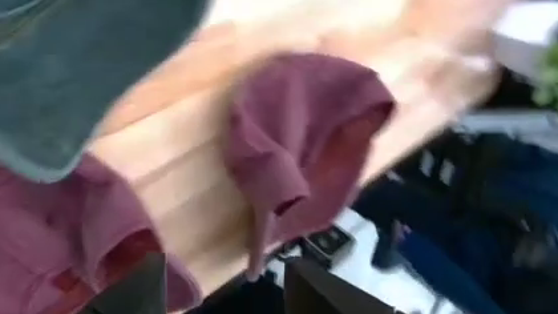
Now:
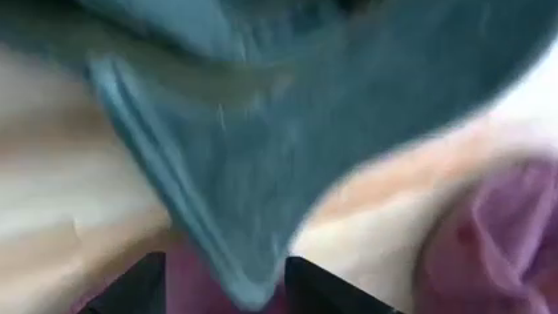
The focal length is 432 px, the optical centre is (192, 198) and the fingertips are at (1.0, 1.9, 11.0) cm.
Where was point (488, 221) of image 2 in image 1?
[253, 107]
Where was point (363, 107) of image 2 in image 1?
[108, 40]
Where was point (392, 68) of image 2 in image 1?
[119, 8]
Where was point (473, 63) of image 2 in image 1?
out of view
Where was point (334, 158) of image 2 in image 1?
[102, 82]
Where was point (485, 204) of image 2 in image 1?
[250, 95]
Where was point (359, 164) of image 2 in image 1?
[130, 84]
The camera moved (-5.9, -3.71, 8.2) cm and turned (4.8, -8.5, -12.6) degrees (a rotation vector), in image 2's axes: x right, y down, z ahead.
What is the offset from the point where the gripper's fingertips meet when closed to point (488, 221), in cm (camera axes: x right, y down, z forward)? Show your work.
In image 1: (253, 107)
Lens distortion: small
Corrected for the turn = (253, 107) rotated by (-4.8, 8.5, 12.6) degrees = (334, 164)
Disparity in x = 334 − 488 = -154 px
Pixels from centre = 334 − 192 = 142 px
Depth = (focal length × move right − pixels from centre × move ahead) / disparity = (432 × (-5.9) − 142 × 8.2) / (-154) = (-2548.8 − 1164.4) / (-154) = -3713.2 / (-154) = 24.1 cm
Right of the camera ≈ 16.7 cm
Down from the camera ≈ 1.3 cm
Offset = (right, down, depth) − fingertips = (16.7, 1.3, 24.1) − (1.0, 1.9, 11.0) = (15.7, -0.6, 13.1) cm
Would closing now pinch that exact spot? no
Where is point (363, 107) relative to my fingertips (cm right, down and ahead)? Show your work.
In image 1: (108, 40)
Lens distortion: small
Corrected for the turn = (108, 40) rotated by (-4.8, 8.5, 12.6) degrees = (205, 74)
Disparity in x = 205 − 363 = -158 px
Pixels from centre = 205 − 192 = 13 px
Depth = (focal length × move right − pixels from centre × move ahead) / disparity = (432 × (-5.9) − 13 × 8.2) / (-158) = (-2548.8 − 106.6) / (-158) = -2655.4 / (-158) = 16.8 cm
Right of the camera = (x − centre x) × depth / focal length = (363 − 192) × 16.8 / 432 = 6.7 cm
Down from the camera = (y − centre y) × depth / focal length = (107 − 198) × 16.8 / 432 = -3.5 cm
Offset = (right, down, depth) − fingertips = (6.7, -3.5, 16.8) − (1.0, 1.9, 11.0) = (5.7, -5.4, 5.8) cm
Would closing now pinch that exact spot? no
